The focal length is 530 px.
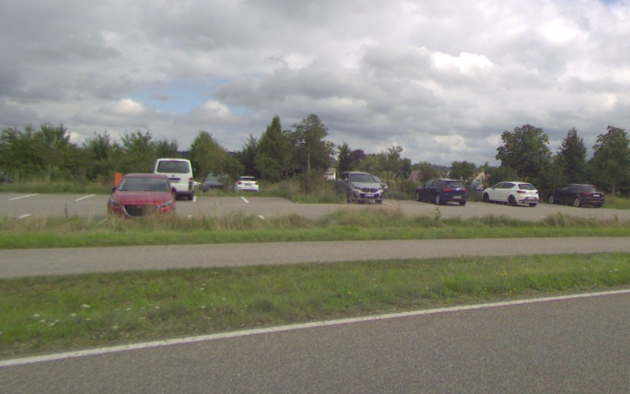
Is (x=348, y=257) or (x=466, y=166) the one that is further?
(x=466, y=166)

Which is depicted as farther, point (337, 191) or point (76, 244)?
point (337, 191)

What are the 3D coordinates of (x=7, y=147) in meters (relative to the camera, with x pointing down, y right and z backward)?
(-4.93, -30.36, -57.10)

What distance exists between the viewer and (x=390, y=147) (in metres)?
54.5

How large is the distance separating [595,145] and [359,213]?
2638 cm

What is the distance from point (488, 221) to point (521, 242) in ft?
17.3

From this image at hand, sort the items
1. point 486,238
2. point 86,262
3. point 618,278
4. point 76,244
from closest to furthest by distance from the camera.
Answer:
point 618,278 → point 86,262 → point 76,244 → point 486,238

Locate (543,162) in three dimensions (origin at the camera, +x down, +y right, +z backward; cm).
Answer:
(-236, 1664, -3676)

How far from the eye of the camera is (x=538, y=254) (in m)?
9.87

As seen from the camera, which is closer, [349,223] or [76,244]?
[76,244]

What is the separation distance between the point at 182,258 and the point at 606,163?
33.5m

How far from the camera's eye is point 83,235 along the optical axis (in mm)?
10889

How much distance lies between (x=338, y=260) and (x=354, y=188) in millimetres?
19119

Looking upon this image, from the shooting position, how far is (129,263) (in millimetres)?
8414

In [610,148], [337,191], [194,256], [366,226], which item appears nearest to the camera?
[194,256]

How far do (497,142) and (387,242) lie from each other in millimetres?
29543

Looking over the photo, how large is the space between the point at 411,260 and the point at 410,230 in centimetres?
393

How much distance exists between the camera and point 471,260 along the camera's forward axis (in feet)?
30.0

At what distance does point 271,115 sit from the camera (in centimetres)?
4590

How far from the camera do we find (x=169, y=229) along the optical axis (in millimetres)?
12578

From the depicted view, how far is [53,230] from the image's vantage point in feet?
37.0

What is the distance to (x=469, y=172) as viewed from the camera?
1371 inches

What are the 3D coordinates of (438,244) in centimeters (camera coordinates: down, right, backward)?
(96, 259, -1087)
